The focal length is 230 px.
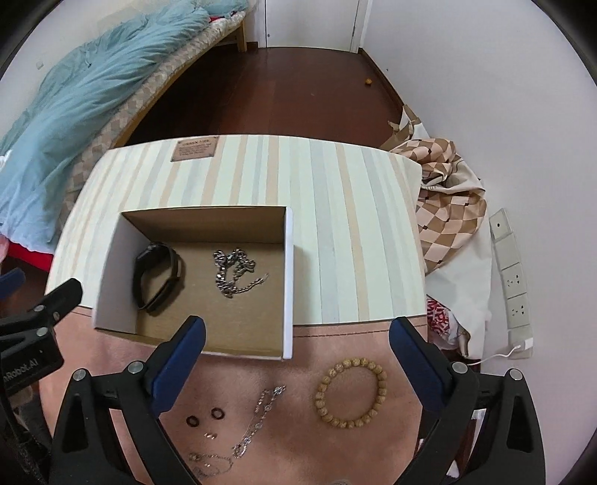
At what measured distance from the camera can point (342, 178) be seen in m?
0.290

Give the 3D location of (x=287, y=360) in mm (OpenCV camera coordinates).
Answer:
(-9, 104, 205)

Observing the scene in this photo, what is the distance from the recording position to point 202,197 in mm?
271

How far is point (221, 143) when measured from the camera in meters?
0.308

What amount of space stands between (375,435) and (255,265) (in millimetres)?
227

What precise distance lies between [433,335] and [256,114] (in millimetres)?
1205

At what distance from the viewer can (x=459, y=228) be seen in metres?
0.520

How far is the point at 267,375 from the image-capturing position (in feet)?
0.651

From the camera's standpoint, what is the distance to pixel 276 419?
0.594 feet

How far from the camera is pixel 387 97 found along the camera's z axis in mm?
1165

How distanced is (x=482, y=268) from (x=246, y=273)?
0.669m

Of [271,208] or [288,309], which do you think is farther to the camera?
[271,208]

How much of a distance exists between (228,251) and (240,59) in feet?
6.466

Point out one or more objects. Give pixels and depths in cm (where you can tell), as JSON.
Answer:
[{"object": "fine chain", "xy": [209, 461]}, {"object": "pink cloth", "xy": [317, 448], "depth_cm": 16.9}, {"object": "silver chain", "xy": [235, 274]}, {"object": "open cardboard box", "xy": [289, 284], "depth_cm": 16.1}, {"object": "thin silver bracelet", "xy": [258, 422]}, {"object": "wooden bead bracelet", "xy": [351, 392]}]

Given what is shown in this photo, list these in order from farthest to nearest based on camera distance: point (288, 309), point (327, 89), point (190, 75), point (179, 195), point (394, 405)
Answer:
point (190, 75) > point (327, 89) > point (179, 195) > point (394, 405) > point (288, 309)

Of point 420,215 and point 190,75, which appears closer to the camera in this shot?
point 420,215

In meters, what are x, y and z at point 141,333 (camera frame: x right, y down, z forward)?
(-0.173, 0.089, 0.202)

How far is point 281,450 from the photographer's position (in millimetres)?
167
